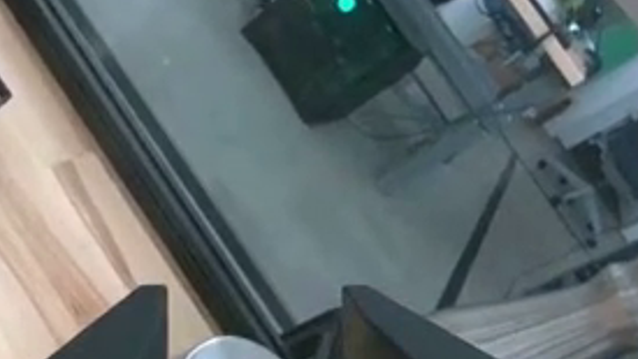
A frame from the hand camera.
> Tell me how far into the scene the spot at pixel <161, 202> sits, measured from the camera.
0.44 metres
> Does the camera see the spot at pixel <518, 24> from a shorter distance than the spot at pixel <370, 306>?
no
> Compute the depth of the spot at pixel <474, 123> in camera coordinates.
3.18 metres
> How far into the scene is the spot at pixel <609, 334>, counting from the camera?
0.29 metres
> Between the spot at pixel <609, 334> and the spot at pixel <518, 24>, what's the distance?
2.86 metres
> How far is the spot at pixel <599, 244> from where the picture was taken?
5.20 metres
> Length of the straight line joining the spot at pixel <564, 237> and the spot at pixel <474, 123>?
2.19 metres
